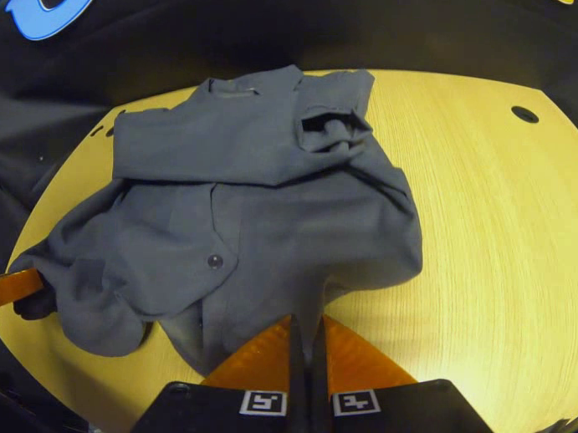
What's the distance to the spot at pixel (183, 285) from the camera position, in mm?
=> 229 mm
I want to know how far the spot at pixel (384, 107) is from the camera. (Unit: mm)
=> 368 mm
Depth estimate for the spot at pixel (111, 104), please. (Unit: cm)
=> 57.0 cm
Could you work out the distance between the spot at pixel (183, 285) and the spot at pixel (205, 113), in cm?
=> 27.8 cm
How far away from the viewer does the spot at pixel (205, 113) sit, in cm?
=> 35.8 cm
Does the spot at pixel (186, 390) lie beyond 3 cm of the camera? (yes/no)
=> yes
